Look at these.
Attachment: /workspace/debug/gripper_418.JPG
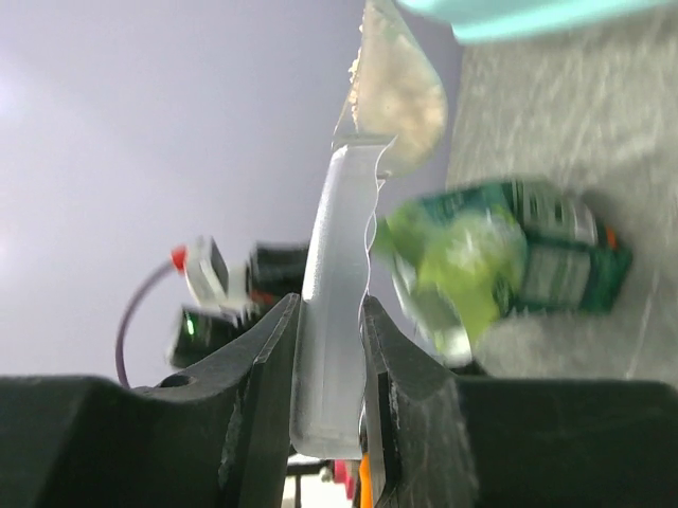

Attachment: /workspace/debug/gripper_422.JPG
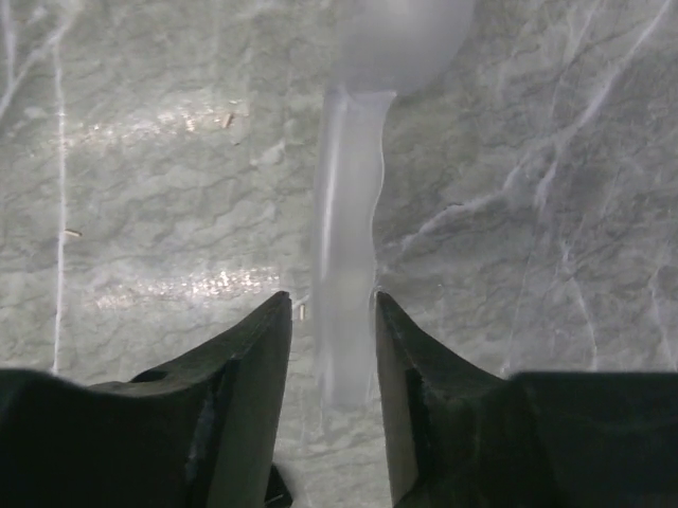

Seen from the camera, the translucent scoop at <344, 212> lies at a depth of 19 cm.
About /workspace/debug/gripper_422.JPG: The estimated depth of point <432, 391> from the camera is 7 cm.
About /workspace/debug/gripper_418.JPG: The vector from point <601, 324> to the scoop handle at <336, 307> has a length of 33 cm.
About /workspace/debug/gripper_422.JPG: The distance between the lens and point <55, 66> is 18 cm.
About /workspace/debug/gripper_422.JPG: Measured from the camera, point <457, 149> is 18 cm away.
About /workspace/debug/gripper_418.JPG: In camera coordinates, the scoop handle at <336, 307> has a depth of 14 cm.
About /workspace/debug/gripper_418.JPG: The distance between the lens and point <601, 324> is 37 cm.
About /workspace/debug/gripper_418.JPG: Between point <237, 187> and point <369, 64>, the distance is 66 cm.
